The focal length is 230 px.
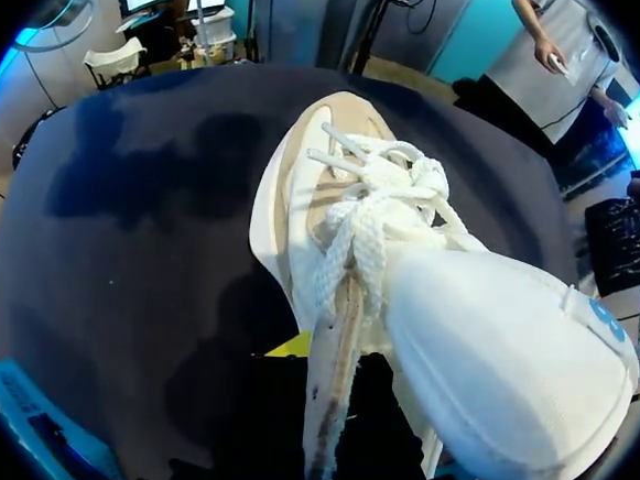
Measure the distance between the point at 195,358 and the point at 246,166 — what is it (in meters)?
0.220

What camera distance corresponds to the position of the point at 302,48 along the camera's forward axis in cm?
50.5

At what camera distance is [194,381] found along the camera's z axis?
17.9cm

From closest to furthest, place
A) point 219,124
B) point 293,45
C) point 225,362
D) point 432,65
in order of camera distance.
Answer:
point 225,362
point 219,124
point 293,45
point 432,65

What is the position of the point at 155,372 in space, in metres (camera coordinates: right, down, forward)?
(-0.175, 0.141, 0.172)

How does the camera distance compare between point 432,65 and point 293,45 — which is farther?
point 432,65

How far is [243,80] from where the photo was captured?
0.306 metres

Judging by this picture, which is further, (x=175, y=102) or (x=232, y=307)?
(x=175, y=102)

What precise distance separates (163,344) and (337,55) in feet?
2.718

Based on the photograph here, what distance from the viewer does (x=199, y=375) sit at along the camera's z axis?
18.2cm

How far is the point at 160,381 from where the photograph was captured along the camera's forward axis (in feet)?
0.558

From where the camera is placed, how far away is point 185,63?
53.02 inches

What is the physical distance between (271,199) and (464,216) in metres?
0.284

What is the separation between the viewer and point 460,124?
1.183ft

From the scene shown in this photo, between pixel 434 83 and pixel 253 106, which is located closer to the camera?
pixel 253 106

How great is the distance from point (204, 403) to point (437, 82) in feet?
8.821

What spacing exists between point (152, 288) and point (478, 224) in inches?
17.04

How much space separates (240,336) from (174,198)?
0.172 m

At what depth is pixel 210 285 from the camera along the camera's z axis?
0.696 ft

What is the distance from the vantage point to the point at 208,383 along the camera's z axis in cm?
18.1

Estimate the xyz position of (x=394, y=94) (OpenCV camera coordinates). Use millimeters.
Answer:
(136, -265, 348)

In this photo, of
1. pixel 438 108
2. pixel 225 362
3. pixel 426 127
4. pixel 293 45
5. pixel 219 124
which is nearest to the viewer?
pixel 225 362

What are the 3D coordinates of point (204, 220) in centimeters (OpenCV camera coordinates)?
(-12.5, -2.1, 23.1)
